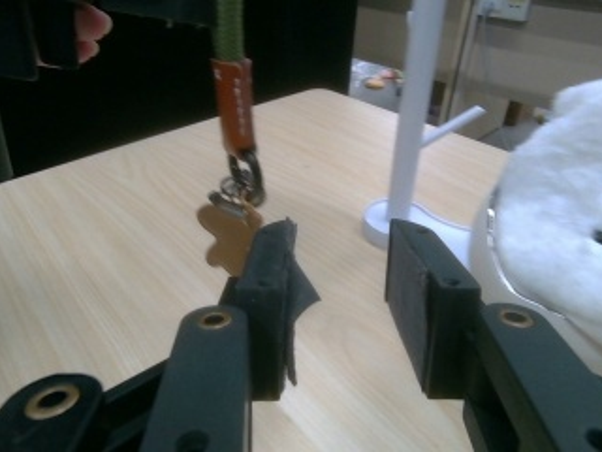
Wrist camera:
How far is the surface at (59, 48) from where the picture was taken? Use cm. Leave out the unit. 17.4
Which of these two is further from the camera: the surface at (339, 304), the surface at (591, 208)? surface at (339, 304)
Check whether the distance from the camera to the surface at (463, 61) is below 300 centimeters. yep
Work out how far the surface at (46, 424) is from the camera's viewpoint. Use cm. Leave out the unit. 5.2
